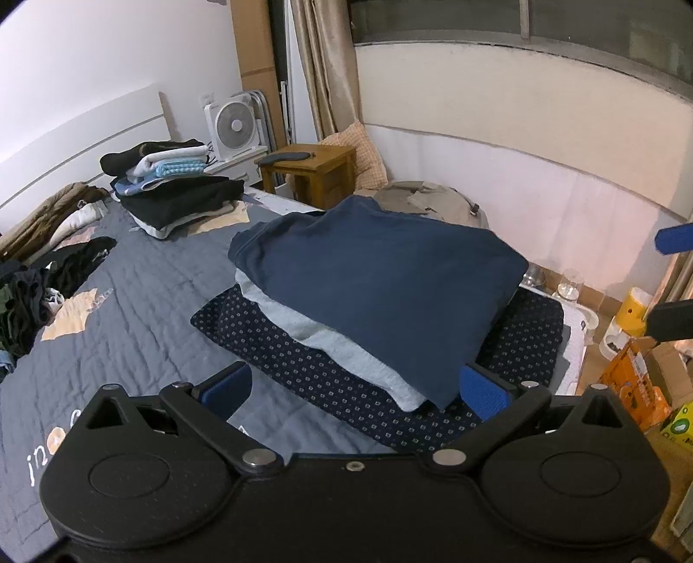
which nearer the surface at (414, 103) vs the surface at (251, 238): the surface at (251, 238)
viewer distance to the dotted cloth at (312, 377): 13.5 inches
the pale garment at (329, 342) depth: 11.9 inches
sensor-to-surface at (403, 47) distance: 39.6 inches
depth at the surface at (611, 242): 37.4 inches
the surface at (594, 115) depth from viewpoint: 29.9 inches
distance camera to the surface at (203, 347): 18.5 inches
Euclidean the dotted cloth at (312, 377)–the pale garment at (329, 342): 2.6 inches
